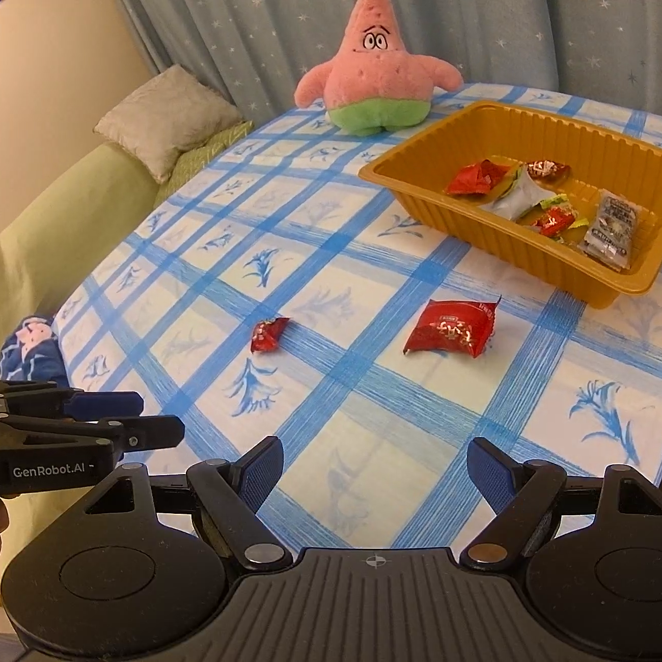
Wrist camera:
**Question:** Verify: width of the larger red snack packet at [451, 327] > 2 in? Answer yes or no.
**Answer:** No.

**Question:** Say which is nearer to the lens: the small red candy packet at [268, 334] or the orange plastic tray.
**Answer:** The orange plastic tray.

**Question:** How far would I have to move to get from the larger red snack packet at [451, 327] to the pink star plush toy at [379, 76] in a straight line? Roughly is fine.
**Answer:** 16 in.

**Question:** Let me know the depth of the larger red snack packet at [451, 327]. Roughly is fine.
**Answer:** 10 in.

